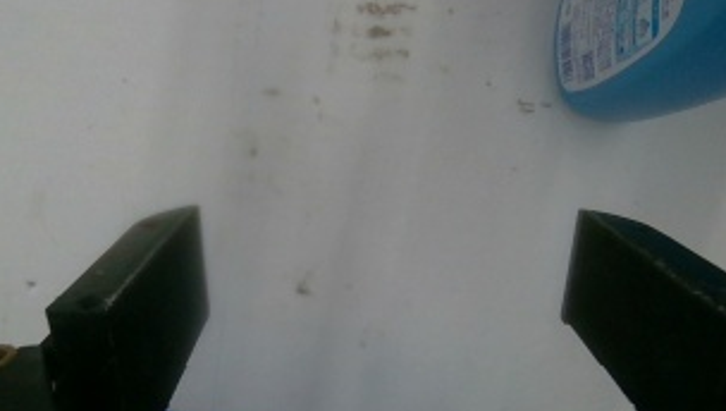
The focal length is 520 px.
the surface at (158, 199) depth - 270 mm
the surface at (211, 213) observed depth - 269 mm
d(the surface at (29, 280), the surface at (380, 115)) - 214 mm
